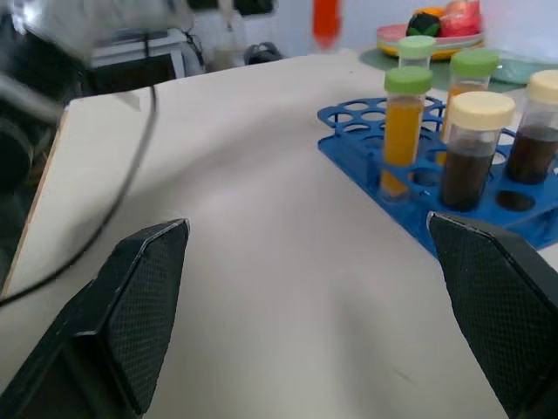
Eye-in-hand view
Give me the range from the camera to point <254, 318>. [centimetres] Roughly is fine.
23 centimetres
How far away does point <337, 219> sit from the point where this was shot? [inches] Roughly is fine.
12 inches
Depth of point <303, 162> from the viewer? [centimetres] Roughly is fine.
39 centimetres
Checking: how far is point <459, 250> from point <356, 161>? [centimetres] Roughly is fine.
26 centimetres
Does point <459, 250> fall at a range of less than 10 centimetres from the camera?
yes
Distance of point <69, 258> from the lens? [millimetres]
301 millimetres
